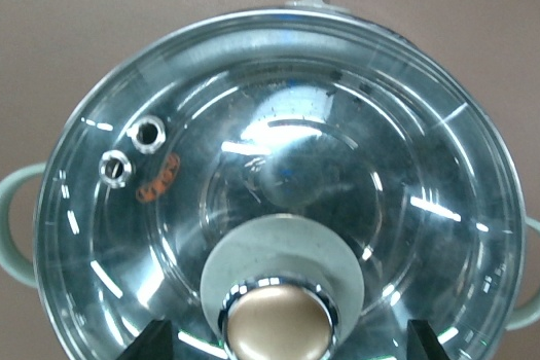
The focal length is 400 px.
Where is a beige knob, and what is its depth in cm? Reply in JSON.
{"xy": [280, 330], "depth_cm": 14.2}
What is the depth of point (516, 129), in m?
0.33
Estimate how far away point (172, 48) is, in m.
0.18
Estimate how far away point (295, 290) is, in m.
0.14
